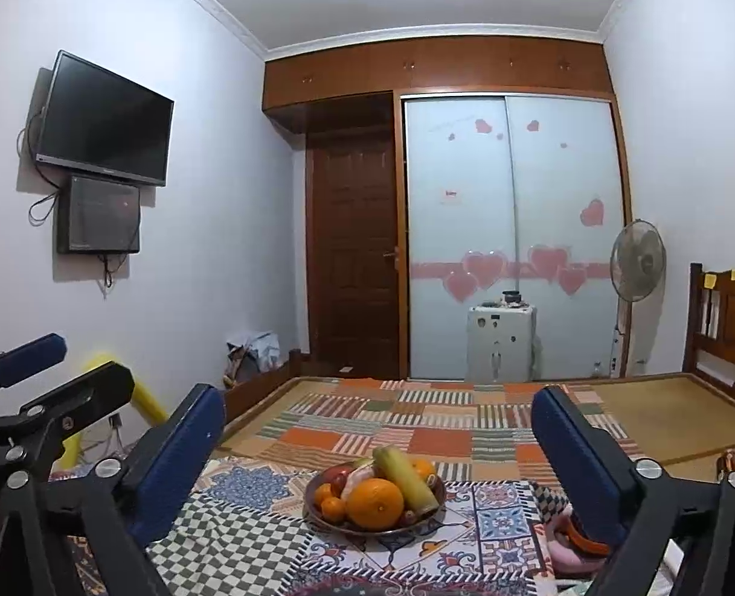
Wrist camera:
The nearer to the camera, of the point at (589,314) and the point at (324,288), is the point at (589,314).
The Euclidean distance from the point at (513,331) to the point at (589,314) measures two feet.
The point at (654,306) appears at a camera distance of five feet.
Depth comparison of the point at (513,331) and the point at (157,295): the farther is the point at (513,331).
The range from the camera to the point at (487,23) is six feet.
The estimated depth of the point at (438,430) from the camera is four feet.
